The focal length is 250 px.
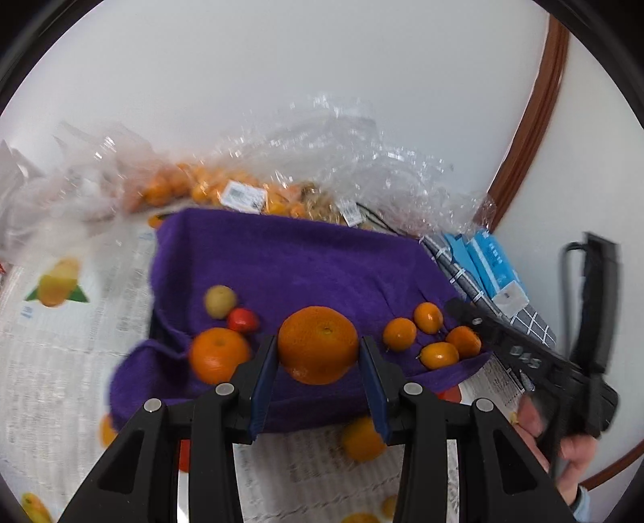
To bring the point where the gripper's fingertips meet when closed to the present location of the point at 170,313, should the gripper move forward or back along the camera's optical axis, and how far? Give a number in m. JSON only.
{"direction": "forward", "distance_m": 0.025}

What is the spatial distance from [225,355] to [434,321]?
213mm

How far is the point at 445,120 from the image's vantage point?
0.392 m

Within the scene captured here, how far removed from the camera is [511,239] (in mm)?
537

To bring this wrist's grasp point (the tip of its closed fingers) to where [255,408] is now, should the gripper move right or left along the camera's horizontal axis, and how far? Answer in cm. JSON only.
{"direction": "left", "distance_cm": 2.0}

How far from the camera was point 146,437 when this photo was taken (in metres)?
0.048

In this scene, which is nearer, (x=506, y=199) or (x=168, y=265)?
(x=168, y=265)

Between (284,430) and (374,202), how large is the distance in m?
0.348

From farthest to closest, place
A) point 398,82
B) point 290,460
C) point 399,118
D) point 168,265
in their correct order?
point 399,118, point 398,82, point 168,265, point 290,460

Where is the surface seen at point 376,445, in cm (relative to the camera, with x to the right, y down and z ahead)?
(3.9, 11.1, 13.4)

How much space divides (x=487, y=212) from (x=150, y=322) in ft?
2.526

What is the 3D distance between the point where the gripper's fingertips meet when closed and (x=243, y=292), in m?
0.115

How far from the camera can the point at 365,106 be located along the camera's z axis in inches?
13.79

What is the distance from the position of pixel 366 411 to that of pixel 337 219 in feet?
0.854

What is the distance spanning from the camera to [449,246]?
1.199 ft

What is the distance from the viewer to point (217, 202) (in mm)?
303

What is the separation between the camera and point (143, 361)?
112mm

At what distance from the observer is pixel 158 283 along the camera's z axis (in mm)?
155

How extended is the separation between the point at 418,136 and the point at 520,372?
0.463 m

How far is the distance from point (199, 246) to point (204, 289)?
0.050 m

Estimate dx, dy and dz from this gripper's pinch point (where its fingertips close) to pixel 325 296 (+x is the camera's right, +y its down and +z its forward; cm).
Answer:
(0.8, -1.7, 12.2)

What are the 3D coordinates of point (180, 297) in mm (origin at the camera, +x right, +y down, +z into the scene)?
(-113, 16, 181)

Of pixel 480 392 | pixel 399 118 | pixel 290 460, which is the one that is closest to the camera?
pixel 290 460

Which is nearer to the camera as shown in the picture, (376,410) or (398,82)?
(376,410)

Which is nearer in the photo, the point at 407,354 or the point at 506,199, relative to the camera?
the point at 407,354

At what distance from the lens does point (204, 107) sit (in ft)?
0.927

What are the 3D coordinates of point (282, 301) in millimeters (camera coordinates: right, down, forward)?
(-33, 21, 228)
